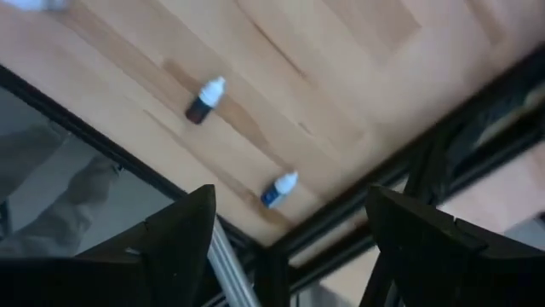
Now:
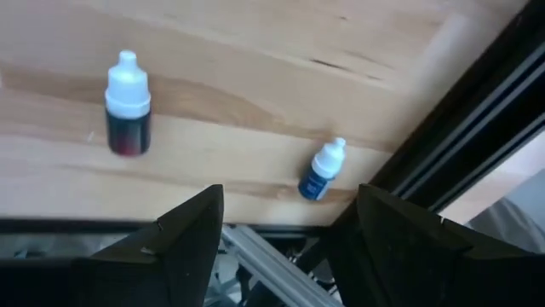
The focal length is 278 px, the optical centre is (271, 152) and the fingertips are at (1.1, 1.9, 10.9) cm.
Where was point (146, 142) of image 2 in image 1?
[202, 120]
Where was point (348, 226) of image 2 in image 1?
[278, 249]
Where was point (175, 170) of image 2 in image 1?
[202, 147]
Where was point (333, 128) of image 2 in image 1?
[295, 166]
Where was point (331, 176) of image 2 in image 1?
[284, 192]
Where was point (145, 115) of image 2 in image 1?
[212, 107]
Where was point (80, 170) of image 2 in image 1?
[154, 119]
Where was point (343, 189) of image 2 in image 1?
[285, 217]
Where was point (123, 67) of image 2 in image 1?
[218, 83]
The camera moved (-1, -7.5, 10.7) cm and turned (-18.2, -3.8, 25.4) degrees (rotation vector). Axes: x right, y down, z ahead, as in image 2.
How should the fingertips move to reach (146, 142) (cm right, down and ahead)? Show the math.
In image 1: (202, 120)
Lens distortion: small
Corrected for the turn = (202, 120) rotated by (18.2, 3.8, -25.4) degrees = (189, 60)
Shift in y = 60 - 142 = -82 px
Pixels from centre = 60 - 152 = -92 px
Depth = (focal length * move down - pixels from centre * move ahead) / shift = (278 * (-7.5) - (-92) * 10.7) / (-82) = (-2085 - (-984.4)) / (-82) = -1100.6 / (-82) = 13.4 cm
Right of the camera = (x - centre x) * depth / focal length = (146 - 271) * 13.4 / 278 = -6.0 cm
Down from the camera = (y - centre y) * depth / focal length = (142 - 152) * 13.4 / 278 = -0.5 cm
From the fingertips = (right, down, depth) - fingertips = (-6.0, -0.5, 13.4) - (1.1, 1.9, 10.9) = (-7.1, -2.4, 2.5) cm
Would closing now pinch that exact spot? no
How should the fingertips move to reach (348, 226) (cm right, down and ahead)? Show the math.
In image 1: (278, 249)
Lens distortion: small
Corrected for the turn = (278, 249) rotated by (18.2, 3.8, -25.4) degrees = (316, 144)
Shift in y = 144 - 226 = -82 px
Pixels from centre = 144 - 152 = -8 px
Depth = (focal length * move down - pixels from centre * move ahead) / shift = (278 * (-7.5) - (-8) * 10.7) / (-82) = (-2085 - (-85.6)) / (-82) = -1999.4 / (-82) = 24.4 cm
Right of the camera = (x - centre x) * depth / focal length = (348 - 271) * 24.4 / 278 = 6.8 cm
Down from the camera = (y - centre y) * depth / focal length = (226 - 152) * 24.4 / 278 = 6.5 cm
From the fingertips = (right, down, depth) - fingertips = (6.8, 6.5, 24.4) - (1.1, 1.9, 10.9) = (5.7, 4.6, 13.5) cm
Would closing now pinch that exact spot? no
